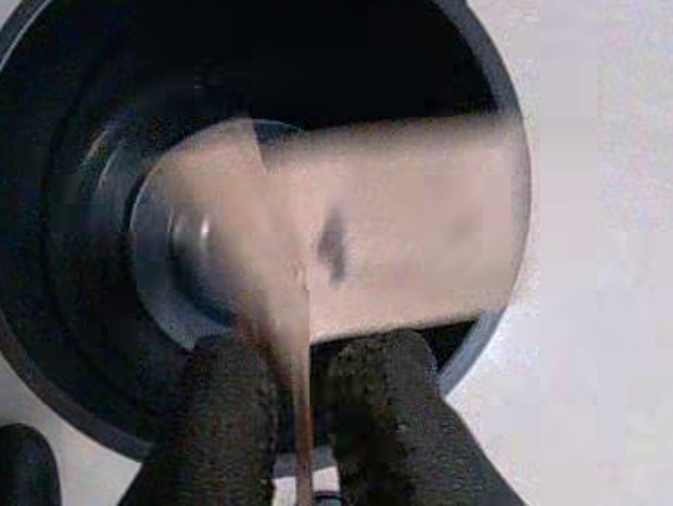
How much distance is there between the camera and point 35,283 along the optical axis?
14.03 inches

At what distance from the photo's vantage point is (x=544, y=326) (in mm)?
609

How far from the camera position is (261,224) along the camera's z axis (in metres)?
0.108

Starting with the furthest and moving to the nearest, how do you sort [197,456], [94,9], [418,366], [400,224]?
[94,9] > [400,224] > [418,366] > [197,456]

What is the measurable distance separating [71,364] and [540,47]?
1.514 feet

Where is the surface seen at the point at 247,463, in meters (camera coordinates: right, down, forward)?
(-0.009, 0.021, 0.070)

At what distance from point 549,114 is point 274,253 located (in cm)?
55.4

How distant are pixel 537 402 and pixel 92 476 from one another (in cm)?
36.7

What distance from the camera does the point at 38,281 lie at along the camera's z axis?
363mm

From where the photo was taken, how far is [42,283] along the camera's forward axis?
365mm

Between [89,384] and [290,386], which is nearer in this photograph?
[290,386]

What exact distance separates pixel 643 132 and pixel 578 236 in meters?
0.099

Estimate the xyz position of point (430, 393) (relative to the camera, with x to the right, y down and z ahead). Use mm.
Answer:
(10, 16, 83)

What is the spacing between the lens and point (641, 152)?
62.5cm

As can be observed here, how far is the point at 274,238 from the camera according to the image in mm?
109

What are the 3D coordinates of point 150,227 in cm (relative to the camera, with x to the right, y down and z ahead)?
(-14.4, -2.0, 55.4)

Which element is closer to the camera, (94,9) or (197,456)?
(197,456)

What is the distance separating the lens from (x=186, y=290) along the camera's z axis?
56.5 cm

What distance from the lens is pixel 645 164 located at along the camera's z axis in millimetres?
624

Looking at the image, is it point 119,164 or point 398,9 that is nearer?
point 398,9

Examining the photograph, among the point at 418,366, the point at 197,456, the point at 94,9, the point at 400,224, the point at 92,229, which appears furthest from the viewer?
the point at 92,229

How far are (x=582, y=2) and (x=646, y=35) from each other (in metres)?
0.058

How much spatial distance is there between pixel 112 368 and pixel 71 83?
0.158 metres
